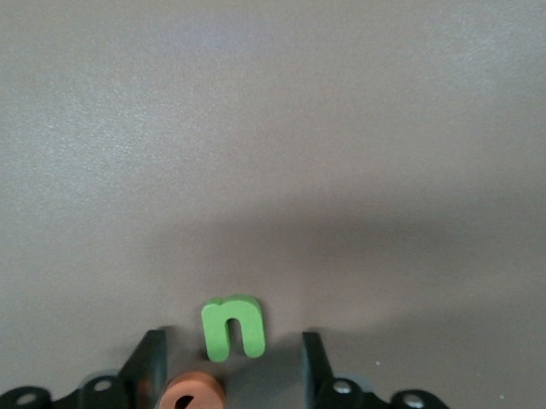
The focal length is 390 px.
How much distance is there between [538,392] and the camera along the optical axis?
16.3cm

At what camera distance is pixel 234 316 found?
0.15m

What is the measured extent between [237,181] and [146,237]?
43 mm

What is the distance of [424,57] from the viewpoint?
15.4 centimetres

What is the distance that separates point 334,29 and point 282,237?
0.09 m

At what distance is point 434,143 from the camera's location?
15.6 cm

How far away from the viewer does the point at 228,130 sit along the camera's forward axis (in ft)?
0.50

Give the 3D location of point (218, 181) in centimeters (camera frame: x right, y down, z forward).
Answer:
(-2.2, -0.9, 15.4)

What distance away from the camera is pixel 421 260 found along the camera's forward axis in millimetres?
158

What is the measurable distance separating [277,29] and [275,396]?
0.15m

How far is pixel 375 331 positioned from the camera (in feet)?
0.52

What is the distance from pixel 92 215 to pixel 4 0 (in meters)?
0.09

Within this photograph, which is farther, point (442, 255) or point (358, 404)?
point (442, 255)

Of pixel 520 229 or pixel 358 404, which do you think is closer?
pixel 358 404

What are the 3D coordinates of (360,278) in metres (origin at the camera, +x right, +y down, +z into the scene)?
(0.036, 0.030, 0.158)

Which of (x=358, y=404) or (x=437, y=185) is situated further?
(x=437, y=185)

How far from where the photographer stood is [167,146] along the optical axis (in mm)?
152

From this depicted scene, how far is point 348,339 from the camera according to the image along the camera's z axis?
15.9 centimetres

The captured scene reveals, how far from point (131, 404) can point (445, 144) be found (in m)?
0.15

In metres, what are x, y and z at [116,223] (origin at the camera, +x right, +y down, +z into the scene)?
(-0.063, 0.008, 0.153)

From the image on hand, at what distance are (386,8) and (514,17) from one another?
51 mm
